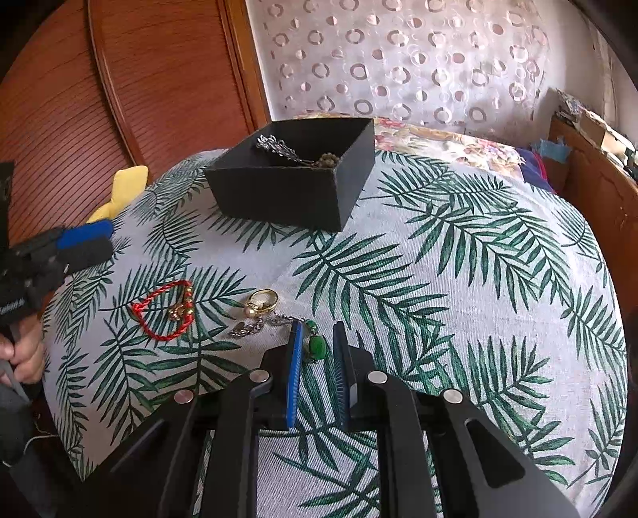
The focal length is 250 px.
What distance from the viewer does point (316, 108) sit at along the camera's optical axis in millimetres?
1843

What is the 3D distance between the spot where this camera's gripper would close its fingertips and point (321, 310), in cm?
2.4

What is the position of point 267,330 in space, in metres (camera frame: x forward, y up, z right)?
(0.147, -0.038, -0.031)

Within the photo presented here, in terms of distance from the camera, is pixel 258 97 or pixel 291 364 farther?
pixel 258 97

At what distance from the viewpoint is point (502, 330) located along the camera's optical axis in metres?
0.118

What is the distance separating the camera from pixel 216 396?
71 millimetres

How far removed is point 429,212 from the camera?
0.195m

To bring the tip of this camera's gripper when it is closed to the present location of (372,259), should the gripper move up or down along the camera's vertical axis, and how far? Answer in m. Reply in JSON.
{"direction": "up", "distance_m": 0.043}

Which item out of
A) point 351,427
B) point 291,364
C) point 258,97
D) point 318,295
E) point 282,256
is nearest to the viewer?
point 351,427

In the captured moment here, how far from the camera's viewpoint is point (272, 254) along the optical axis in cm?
19.0

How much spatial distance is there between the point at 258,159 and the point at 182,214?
0.113 meters

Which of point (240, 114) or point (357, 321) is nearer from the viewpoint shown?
point (357, 321)

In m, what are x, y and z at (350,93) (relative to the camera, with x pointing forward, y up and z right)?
(1.633, 1.438, 0.271)

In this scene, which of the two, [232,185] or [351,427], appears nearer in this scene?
[351,427]

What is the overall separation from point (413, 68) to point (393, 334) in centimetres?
201.4

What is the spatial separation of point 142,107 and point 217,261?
3.073 ft

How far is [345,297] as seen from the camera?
6.05 inches

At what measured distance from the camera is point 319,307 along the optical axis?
6.00 inches

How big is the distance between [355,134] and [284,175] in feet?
0.391

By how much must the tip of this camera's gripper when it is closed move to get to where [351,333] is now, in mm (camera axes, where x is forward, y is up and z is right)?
(9, -1, 18)

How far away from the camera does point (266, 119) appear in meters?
2.005

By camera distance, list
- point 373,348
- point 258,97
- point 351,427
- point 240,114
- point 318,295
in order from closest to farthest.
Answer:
point 351,427 < point 373,348 < point 318,295 < point 240,114 < point 258,97

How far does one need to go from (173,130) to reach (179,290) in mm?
985

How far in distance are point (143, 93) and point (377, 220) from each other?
1027mm

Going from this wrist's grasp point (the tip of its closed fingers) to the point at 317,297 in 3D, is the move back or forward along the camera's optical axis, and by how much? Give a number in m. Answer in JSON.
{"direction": "forward", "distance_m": 0.029}

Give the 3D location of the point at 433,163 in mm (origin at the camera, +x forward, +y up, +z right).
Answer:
(250, 125, 138)

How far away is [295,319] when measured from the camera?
0.149m
